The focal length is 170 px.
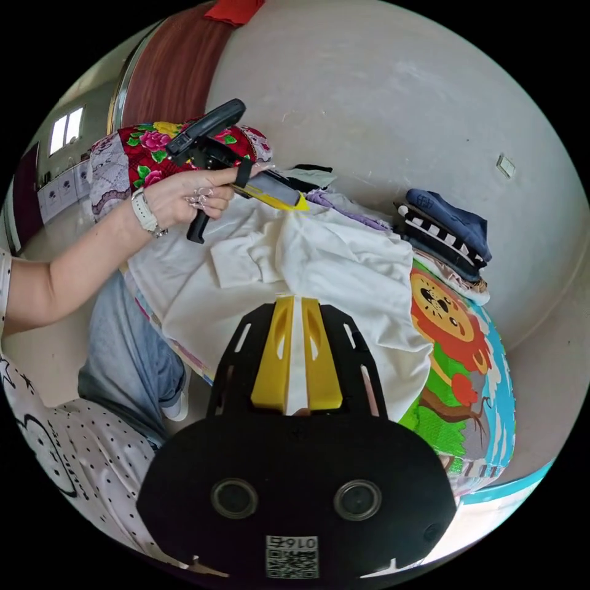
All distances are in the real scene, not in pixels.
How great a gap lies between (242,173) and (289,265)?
0.14 m

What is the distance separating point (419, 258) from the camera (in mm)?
579

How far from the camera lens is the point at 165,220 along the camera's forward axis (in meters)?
0.17

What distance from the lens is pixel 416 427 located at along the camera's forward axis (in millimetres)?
167

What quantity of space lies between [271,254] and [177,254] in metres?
0.19

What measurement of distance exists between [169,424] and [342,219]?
1093 millimetres

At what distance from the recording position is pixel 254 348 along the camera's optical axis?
0.258 ft

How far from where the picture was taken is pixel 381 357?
230mm

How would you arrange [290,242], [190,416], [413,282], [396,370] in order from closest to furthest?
1. [396,370]
2. [290,242]
3. [413,282]
4. [190,416]

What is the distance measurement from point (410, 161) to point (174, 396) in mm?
1523

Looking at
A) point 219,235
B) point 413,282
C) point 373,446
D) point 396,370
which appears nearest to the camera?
point 373,446

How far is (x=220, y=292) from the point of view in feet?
0.79

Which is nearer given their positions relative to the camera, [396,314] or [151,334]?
[396,314]

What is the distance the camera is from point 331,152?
0.78 meters

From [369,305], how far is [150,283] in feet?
1.30

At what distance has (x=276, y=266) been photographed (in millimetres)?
268

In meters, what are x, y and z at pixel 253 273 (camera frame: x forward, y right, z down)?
(0.264, -0.068, -0.041)

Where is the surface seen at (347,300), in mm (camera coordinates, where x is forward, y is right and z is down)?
(282, 85, 1)

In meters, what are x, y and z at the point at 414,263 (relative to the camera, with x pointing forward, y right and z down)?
(0.561, 0.450, -0.140)

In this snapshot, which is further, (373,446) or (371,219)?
(371,219)

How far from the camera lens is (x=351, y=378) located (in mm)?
66

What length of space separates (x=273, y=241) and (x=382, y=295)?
237 millimetres

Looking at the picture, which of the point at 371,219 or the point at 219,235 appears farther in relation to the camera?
the point at 371,219
